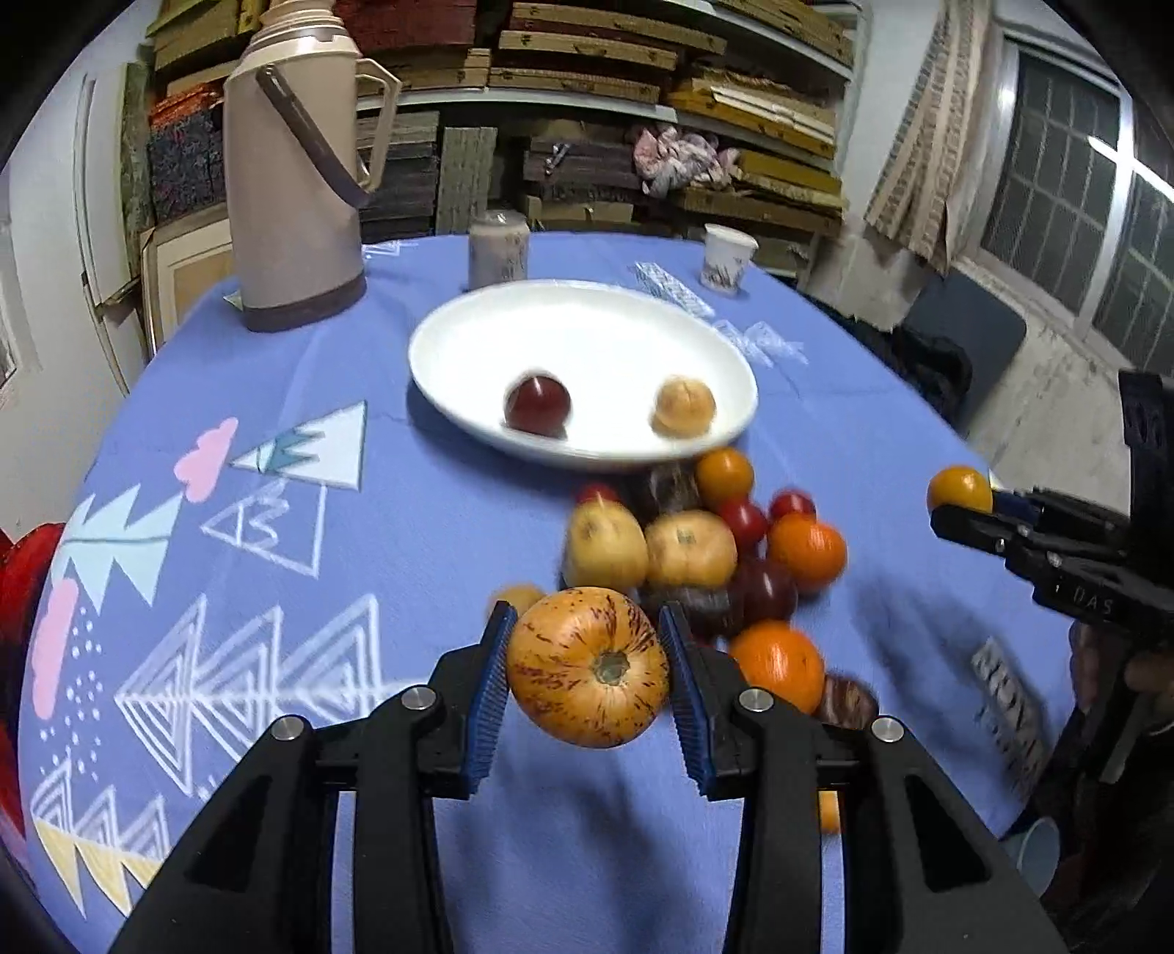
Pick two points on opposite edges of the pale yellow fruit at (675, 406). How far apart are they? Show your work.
Actual span ≈ 4.0 cm
Edges: (655, 401), (713, 418)
Apparent span = √((713 − 655)² + (418 − 401)²) = 60 px
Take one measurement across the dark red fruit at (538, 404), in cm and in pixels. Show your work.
Actual span ≈ 3.7 cm
Edges: (507, 398), (569, 411)
Apparent span = √((569 − 507)² + (411 − 398)²) = 63 px
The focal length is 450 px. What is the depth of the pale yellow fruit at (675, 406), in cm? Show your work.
Depth = focal length × actual span ÷ apparent span = 450 × 4.0 ÷ 60 = 30.0 cm
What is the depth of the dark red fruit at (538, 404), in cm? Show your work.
Depth = focal length × actual span ÷ apparent span = 450 × 3.7 ÷ 63 = 26.4 cm
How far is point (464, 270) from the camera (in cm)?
49.3
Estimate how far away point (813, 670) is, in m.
0.160
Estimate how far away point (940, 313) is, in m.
1.041
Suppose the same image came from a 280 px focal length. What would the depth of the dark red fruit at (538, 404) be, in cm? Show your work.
Depth = focal length × actual span ÷ apparent span = 280 × 3.7 ÷ 63 = 16.4 cm
